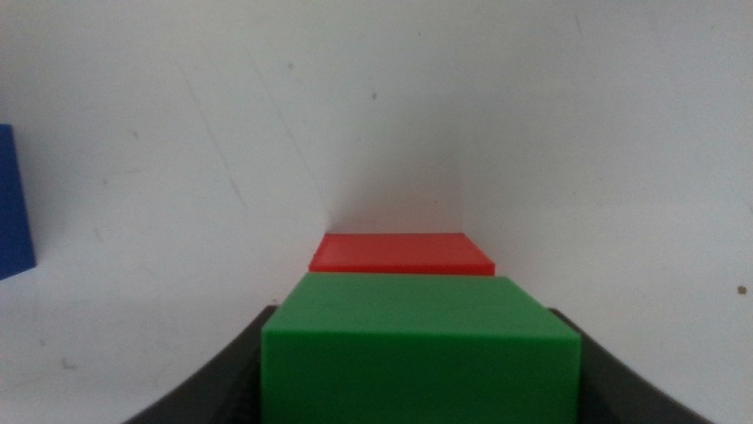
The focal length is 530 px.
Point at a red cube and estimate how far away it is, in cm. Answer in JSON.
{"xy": [404, 254], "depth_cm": 16.8}
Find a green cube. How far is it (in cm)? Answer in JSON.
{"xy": [420, 351], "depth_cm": 9.9}
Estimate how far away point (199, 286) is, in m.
0.188
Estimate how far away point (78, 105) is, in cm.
17.8
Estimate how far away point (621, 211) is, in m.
0.188
